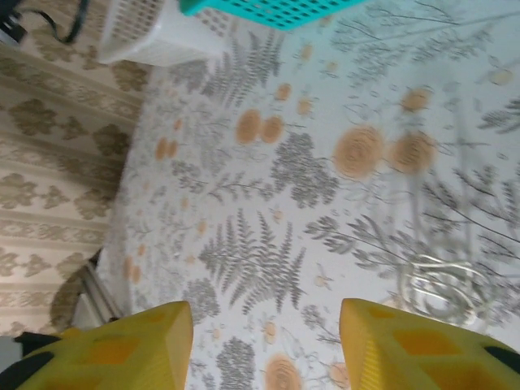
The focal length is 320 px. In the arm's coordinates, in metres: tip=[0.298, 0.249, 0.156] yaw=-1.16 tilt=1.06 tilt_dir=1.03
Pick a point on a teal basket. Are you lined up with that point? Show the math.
Teal basket: pixel (279, 14)
Spot straight below the gripper: (438, 309)
Offset right in the picture ≈ -0.071 m
Offset up in the picture ≈ 0.258 m
Picture right, in the arm's axes = (cos(yaw), sin(yaw)) = (cos(-1.16), sin(-1.16)) = (0.399, -0.917)
Picture up, in the arm's axes = (-sin(yaw), cos(yaw)) = (0.917, 0.399)
Move = offset right * picture right + offset up * picture up = -0.071 * (0.399, -0.917) + 0.258 * (0.917, 0.399) = (0.208, 0.168) m
Target = tip + move = (0.298, 0.249) + (0.208, 0.168) = (0.506, 0.417) m
Distance to move = sqrt(0.208^2 + 0.168^2) = 0.267 m
Lined up (within 0.02 m)? 0.267 >= 0.02, so no
